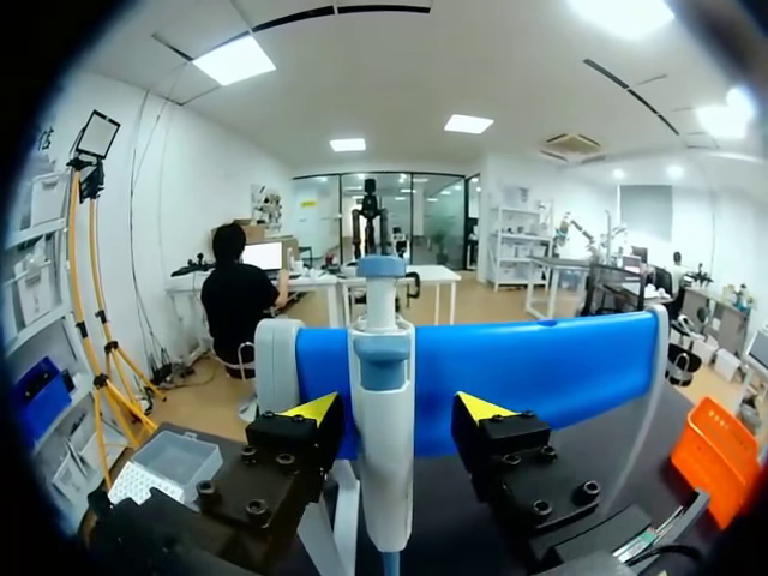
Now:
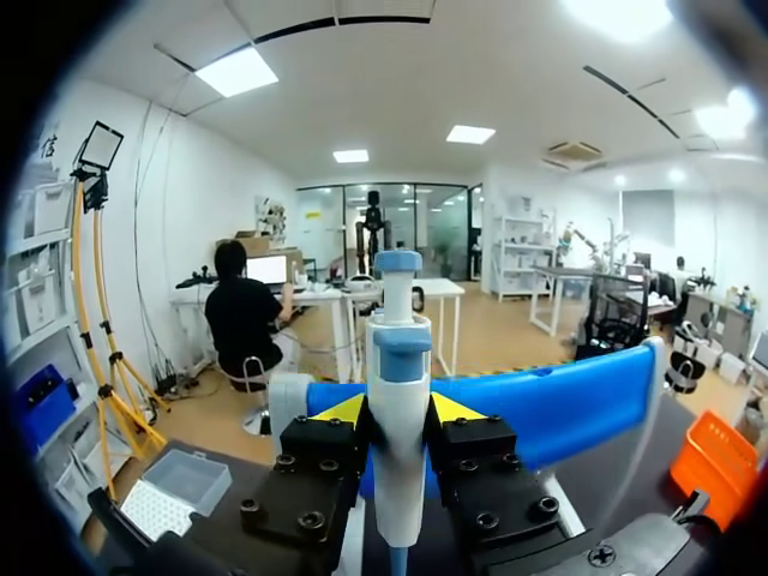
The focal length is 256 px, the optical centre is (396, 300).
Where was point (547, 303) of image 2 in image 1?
[543, 293]
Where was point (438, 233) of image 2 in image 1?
[434, 222]
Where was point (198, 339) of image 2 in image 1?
[194, 327]
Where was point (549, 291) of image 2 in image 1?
[544, 281]
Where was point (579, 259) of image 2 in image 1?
[575, 250]
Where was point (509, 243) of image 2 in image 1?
[505, 232]
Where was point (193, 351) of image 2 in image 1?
[189, 339]
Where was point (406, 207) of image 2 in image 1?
[402, 196]
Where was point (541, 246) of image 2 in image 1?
[538, 237]
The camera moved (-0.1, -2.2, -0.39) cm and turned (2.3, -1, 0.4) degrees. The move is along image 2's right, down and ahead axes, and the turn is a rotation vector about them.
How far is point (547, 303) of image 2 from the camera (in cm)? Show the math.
Same point in image 1: (543, 293)
Lens distortion: too large to triangulate
Estimated depth: about 387.8 cm
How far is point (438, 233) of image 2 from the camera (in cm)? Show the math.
Same point in image 1: (434, 222)
Lens distortion: small
With the camera's turn undone = (434, 222) rotated by (-2.3, 1, -0.4) degrees = (438, 233)
Shift in x = 438 - 438 = 0 px, too small to triangulate
Estimated depth: about 541.0 cm
